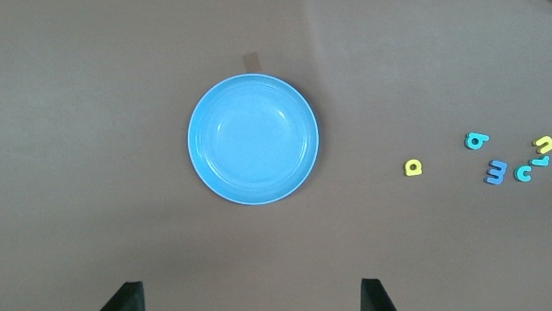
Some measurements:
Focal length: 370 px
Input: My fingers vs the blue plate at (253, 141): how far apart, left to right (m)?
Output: Left by 0.03 m.
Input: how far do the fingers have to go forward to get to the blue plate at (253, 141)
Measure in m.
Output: 0.41 m.
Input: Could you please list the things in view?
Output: A blue plate, several small colourful letter-like pieces, and dark gripper fingertips.
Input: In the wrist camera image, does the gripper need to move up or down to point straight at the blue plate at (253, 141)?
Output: Up.
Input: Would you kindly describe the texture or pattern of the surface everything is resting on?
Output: It is a plain, smooth grey-brown surface without any bold pattern.
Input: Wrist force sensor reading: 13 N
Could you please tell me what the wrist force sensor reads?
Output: 13 N
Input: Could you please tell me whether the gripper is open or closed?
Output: It is open.
